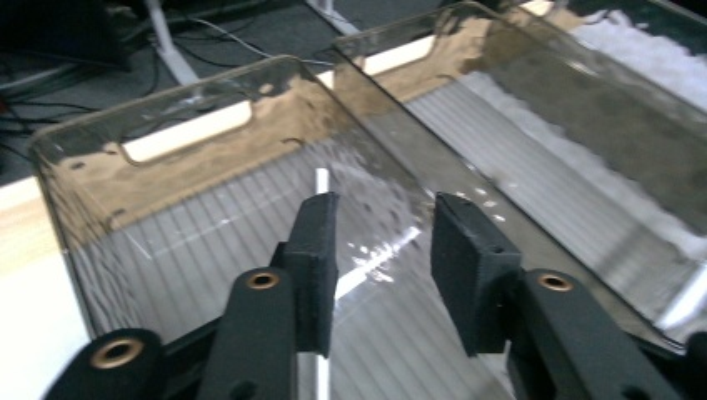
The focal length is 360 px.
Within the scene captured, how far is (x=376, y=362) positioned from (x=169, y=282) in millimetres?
132

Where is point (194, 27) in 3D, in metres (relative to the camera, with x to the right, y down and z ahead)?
(-0.697, -0.756, 1.572)

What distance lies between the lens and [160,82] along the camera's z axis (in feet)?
4.458

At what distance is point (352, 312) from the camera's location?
21.8 centimetres

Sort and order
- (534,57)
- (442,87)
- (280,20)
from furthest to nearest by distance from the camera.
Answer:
(280,20) > (442,87) > (534,57)

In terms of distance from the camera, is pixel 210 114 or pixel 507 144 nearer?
pixel 210 114

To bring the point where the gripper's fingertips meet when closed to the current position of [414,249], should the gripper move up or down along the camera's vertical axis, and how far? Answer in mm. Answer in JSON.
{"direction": "down", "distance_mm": 22}

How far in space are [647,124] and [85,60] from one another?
153.2cm

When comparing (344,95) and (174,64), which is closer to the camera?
(344,95)

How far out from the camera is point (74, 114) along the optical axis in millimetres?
1227

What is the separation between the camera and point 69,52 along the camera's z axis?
1196 millimetres

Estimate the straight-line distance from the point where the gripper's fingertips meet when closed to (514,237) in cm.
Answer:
11.0

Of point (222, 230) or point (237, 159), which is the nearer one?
point (222, 230)

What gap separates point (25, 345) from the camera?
193 mm

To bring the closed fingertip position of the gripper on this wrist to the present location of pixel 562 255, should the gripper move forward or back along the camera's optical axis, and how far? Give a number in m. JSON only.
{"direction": "forward", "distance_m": 0.059}

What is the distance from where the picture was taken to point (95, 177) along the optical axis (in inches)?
8.49

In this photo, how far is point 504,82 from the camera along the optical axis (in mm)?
346

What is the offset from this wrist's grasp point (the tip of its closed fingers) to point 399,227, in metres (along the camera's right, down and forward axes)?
(0.019, 0.009, 0.109)

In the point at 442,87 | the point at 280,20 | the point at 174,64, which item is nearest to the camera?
the point at 442,87

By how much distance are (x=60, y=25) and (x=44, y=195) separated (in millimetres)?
1343

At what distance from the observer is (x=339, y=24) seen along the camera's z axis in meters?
1.651

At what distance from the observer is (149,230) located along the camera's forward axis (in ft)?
0.779

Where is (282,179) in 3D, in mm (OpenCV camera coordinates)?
(-53, -16, 272)

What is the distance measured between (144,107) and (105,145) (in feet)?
0.105

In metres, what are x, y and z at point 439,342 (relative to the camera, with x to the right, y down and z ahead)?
(0.050, 0.084, 0.212)

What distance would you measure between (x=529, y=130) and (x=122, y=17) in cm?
179.4

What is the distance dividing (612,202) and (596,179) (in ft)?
0.074
